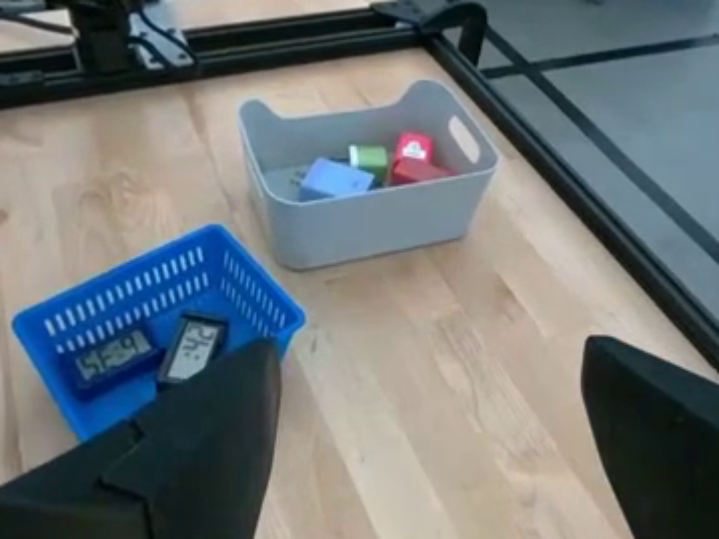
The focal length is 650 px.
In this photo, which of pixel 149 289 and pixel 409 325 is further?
pixel 409 325

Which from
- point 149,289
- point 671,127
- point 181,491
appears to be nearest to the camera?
point 181,491

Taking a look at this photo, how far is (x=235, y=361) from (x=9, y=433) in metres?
0.397

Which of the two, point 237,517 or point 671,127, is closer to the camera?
point 237,517

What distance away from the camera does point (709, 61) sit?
2.606 metres

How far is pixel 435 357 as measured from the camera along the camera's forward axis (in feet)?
1.603

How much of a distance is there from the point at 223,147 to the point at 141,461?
59.2 cm

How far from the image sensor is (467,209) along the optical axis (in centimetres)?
53.9

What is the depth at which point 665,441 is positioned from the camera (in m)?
0.080

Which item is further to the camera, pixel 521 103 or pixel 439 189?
pixel 521 103

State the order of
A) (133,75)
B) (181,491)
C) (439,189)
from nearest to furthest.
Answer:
(181,491) < (439,189) < (133,75)

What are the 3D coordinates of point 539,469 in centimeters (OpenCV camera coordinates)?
(12.1, 13.5, 43.6)

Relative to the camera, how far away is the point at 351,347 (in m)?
0.488

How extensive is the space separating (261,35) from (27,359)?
45.8cm

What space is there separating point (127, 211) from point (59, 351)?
0.163 metres

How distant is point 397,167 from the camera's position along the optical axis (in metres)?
0.572

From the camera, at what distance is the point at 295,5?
2.641 feet

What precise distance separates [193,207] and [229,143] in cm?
9.6

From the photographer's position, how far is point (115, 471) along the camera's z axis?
62 millimetres

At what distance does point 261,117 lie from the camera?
0.555 m

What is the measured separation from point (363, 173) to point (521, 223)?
15.5cm

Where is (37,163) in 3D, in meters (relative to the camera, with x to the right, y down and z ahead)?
(-0.296, -0.098, 0.588)

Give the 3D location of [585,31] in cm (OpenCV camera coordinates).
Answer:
(95.9, -101.1, 268.2)
